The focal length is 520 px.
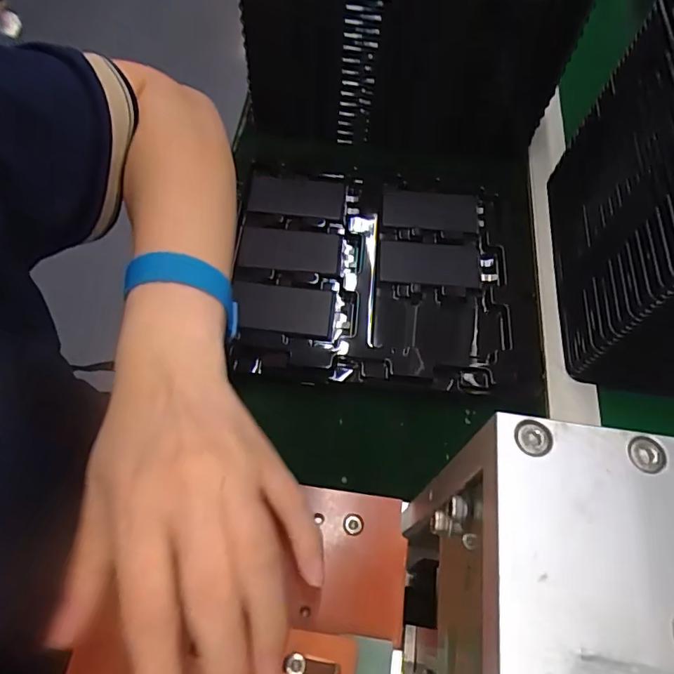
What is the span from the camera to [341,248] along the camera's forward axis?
1.445 ft

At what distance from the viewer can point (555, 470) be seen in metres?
0.133

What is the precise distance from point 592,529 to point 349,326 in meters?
0.297

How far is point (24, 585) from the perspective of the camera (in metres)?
0.232

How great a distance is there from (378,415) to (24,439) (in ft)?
0.761

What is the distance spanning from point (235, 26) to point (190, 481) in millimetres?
424

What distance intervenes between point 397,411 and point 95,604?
0.240 m

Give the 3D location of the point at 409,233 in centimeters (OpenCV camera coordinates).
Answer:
(6.4, -9.1, 45.6)

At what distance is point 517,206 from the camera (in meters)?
0.474

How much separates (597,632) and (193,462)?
0.479 ft

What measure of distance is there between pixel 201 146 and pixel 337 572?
0.252 m

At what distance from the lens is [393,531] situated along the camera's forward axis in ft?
0.828

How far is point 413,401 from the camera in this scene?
39.2 cm

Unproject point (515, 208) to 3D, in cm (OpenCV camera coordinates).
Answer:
(16.3, -11.7, 47.5)

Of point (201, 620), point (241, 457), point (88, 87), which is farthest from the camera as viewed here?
point (88, 87)

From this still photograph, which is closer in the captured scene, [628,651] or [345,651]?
[628,651]

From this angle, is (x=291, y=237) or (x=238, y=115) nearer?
(x=291, y=237)

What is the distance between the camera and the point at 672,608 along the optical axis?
0.120 metres

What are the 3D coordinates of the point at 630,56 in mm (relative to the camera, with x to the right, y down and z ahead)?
(222, -213, 396)

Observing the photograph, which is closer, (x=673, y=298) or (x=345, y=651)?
(x=345, y=651)

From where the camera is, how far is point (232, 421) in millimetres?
232

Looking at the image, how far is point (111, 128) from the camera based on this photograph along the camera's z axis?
11.67 inches

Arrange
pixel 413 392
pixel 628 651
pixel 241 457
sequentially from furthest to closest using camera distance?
pixel 413 392 → pixel 241 457 → pixel 628 651
